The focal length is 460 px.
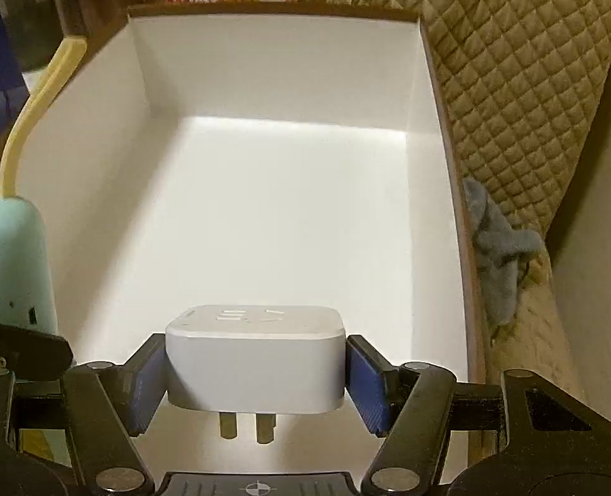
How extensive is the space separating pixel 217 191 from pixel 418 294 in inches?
6.82

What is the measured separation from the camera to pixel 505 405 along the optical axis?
0.257 feet

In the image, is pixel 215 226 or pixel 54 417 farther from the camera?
pixel 215 226

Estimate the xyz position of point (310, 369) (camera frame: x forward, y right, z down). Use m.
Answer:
(0.121, 0.002, 0.032)

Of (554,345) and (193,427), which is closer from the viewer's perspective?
(193,427)

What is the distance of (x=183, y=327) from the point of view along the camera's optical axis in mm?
124

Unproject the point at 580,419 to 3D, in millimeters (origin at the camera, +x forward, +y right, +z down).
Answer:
(71, 50, 31)

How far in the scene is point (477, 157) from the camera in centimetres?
64.5

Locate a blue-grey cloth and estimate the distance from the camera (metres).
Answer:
(498, 250), 0.604 metres

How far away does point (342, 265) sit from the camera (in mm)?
315

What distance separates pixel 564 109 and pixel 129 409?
66.9cm

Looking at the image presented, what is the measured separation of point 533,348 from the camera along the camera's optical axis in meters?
0.621

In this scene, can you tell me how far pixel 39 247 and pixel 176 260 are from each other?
17.1 centimetres

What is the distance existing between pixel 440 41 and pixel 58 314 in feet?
1.672

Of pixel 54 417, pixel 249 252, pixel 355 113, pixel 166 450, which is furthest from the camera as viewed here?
pixel 355 113

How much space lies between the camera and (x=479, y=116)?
0.603 m

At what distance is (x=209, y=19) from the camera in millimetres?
343

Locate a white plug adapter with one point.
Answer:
(256, 363)

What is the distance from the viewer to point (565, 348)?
2.040 feet
